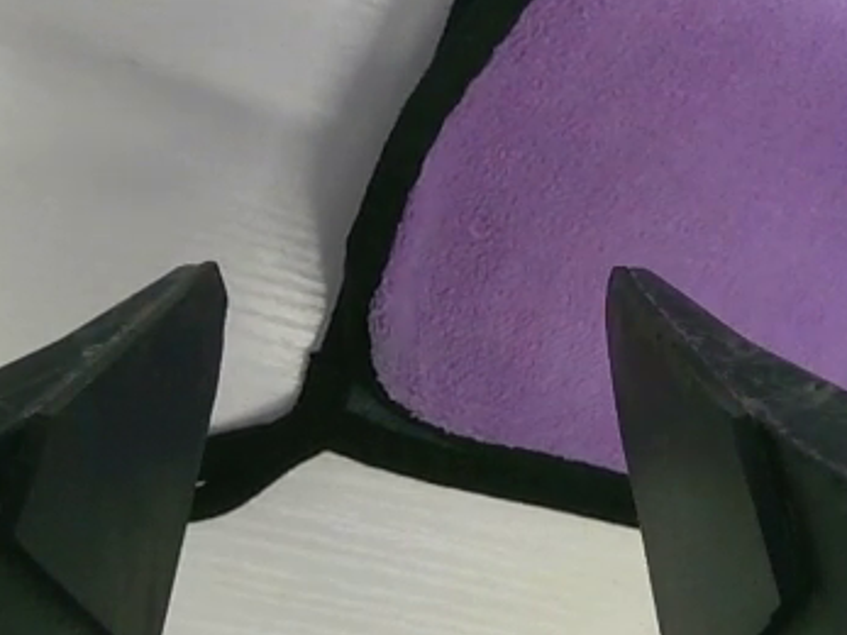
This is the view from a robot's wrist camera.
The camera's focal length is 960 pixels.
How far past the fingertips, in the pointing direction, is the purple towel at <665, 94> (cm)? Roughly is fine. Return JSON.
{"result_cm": 7}
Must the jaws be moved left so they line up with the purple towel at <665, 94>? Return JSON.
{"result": false}
